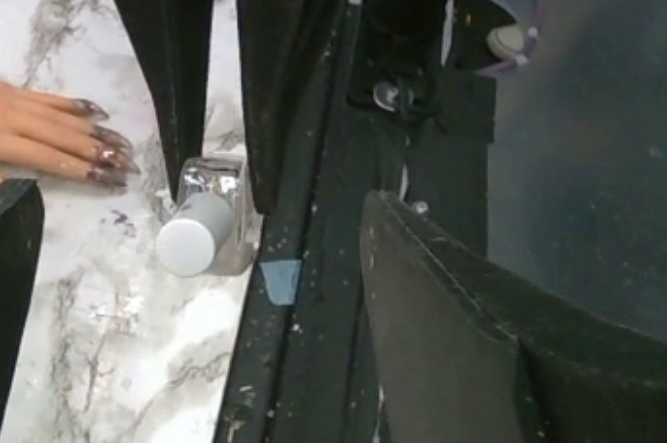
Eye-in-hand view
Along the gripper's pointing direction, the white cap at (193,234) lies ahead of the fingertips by 1.9cm.
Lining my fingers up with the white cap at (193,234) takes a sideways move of 0.2cm left.
